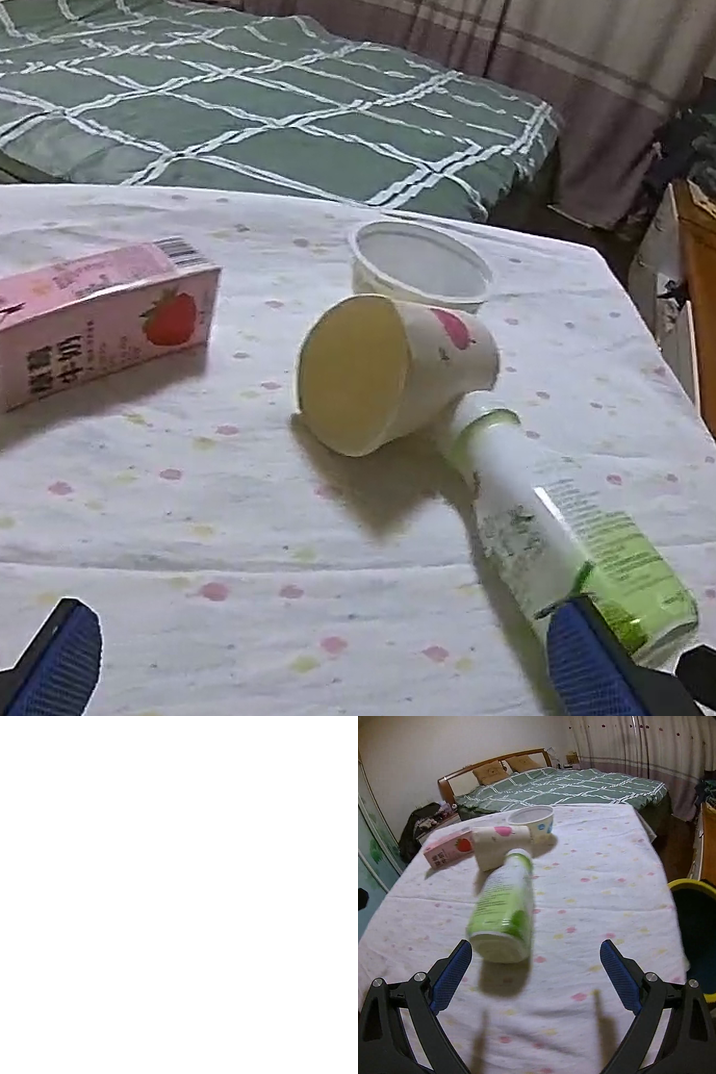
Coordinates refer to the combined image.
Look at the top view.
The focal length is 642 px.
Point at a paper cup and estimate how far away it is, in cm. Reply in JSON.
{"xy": [394, 373], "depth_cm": 27.1}
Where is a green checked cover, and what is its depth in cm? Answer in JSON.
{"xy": [155, 92], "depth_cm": 120.7}
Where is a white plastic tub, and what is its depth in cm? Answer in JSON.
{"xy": [421, 265], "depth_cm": 38.6}
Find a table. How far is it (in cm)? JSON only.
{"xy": [155, 570], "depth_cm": 23.8}
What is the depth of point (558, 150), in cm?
192.7
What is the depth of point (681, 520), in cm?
32.3
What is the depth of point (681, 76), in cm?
216.1
